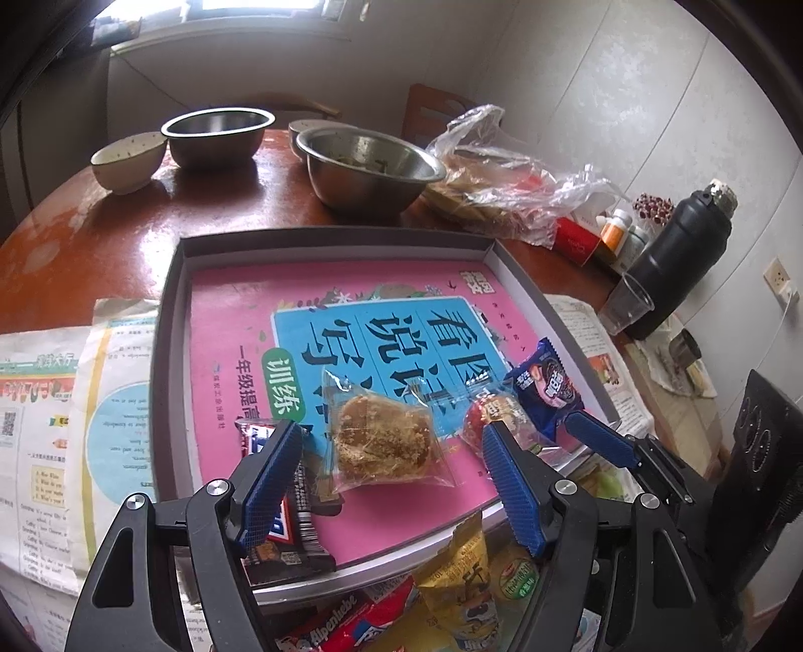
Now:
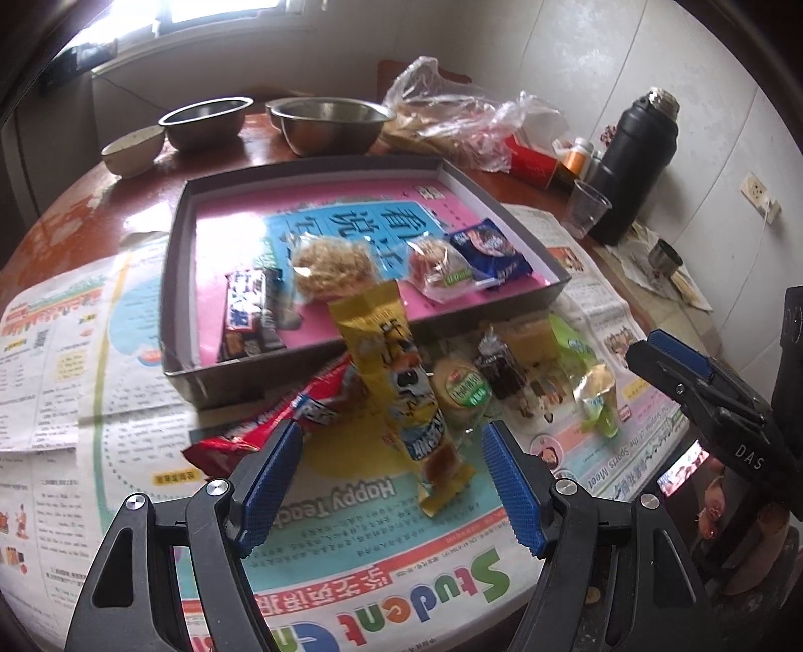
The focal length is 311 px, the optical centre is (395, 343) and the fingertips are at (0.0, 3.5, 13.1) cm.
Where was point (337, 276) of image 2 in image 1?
[392, 462]
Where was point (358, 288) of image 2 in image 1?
[416, 474]
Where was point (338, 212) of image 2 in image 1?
[376, 316]
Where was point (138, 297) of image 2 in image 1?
[119, 414]
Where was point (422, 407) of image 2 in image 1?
[485, 626]
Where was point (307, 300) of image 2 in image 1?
[351, 485]
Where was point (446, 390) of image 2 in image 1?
[500, 586]
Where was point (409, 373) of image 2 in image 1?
[480, 607]
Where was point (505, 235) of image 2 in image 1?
[561, 361]
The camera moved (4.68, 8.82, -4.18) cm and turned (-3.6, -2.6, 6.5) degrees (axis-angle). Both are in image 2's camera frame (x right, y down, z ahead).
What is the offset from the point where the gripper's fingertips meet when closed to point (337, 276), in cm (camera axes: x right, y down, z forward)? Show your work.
In image 1: (392, 462)
Lens distortion: small
With the camera's turn undone = (392, 462) rotated by (3.6, 2.6, -6.5) degrees = (418, 439)
Parallax in y = 439 - 276 = 163 px
Pixels from centre = 439 - 343 = 96 px
Depth = (focal length * move down - pixels from centre * move ahead) / parallax = (311 * 8.82 - 96 * (-4.18)) / 163 = (2743.02 - (-401.28)) / 163 = 3144.3 / 163 = 19.3 cm
Right of the camera ~ -3.7 cm
Down from the camera ~ -4.3 cm
From the fingertips = (right, down, depth) - fingertips = (-3.7, -4.3, 19.3) - (0.0, 3.5, 13.1) = (-3.7, -7.8, 6.2) cm
Is that point where the fingertips would close? no
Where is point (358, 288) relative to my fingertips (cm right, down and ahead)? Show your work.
In image 1: (416, 474)
Lens distortion: small
With the camera's turn undone = (416, 474) rotated by (3.6, 2.6, -6.5) degrees = (443, 448)
Parallax in y = 448 - 288 = 160 px
Pixels from centre = 448 - 343 = 105 px
Depth = (focal length * move down - pixels from centre * move ahead) / parallax = (311 * 8.82 - 105 * (-4.18)) / 160 = (2743.02 - (-438.9)) / 160 = 3181.92 / 160 = 19.9 cm
Right of the camera = (x - centre x) * depth / focal length = (358 - 395) * 19.9 / 311 = -2.4 cm
Down from the camera = (y - centre y) * depth / focal length = (288 - 343) * 19.9 / 311 = -3.5 cm
From the fingertips = (right, down, depth) - fingertips = (-2.4, -3.5, 19.9) - (0.0, 3.5, 13.1) = (-2.4, -7.0, 6.8) cm
Is that point where the fingertips would close? no
